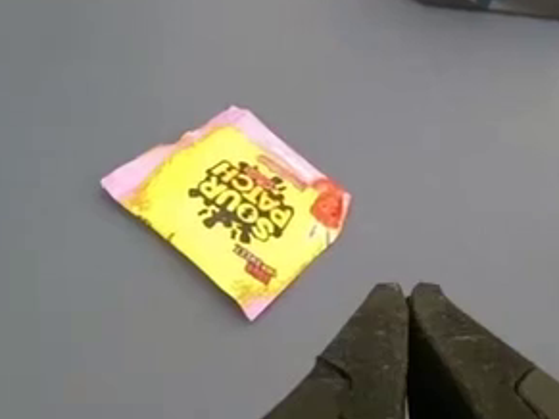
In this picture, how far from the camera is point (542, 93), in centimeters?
37.3 cm

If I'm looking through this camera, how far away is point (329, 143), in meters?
0.296 m

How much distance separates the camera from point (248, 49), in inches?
12.7 in

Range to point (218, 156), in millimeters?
264 mm

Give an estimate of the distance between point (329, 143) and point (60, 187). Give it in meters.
0.120 m

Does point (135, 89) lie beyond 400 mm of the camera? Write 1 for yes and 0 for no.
0

